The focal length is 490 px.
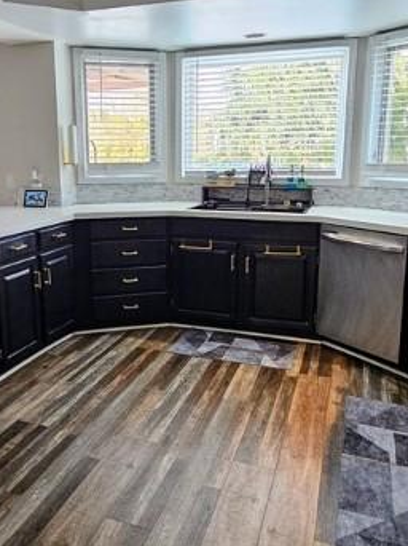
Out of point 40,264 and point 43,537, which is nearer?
point 43,537

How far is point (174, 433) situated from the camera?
255cm

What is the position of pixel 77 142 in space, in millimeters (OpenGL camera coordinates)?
(-1078, 1103, -3957)

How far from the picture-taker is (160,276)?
3.88m

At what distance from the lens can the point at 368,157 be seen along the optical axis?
152 inches

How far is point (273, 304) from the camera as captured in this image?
3.71 meters

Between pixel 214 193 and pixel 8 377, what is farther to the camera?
pixel 214 193

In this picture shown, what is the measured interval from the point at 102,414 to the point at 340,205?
2.50 metres

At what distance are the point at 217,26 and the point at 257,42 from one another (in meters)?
0.66

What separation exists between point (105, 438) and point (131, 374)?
71 centimetres

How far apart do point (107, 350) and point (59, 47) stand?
237 centimetres

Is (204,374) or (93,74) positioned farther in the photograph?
(93,74)

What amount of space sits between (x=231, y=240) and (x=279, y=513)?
204 cm

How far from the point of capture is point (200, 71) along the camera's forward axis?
4.09 m

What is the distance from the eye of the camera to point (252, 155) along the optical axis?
4169 mm

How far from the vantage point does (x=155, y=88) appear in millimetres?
4115

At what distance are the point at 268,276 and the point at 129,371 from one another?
1231 millimetres

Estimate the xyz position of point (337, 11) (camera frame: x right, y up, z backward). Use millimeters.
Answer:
(831, 1669, -3081)

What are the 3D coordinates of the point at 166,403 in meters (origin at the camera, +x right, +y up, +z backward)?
(-0.23, -0.73, -2.84)

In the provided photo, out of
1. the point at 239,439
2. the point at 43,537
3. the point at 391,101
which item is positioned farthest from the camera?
the point at 391,101

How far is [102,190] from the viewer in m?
4.13

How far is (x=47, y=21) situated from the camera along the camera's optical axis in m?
3.15

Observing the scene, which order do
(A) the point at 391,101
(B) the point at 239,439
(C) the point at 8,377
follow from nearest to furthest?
(B) the point at 239,439 → (C) the point at 8,377 → (A) the point at 391,101
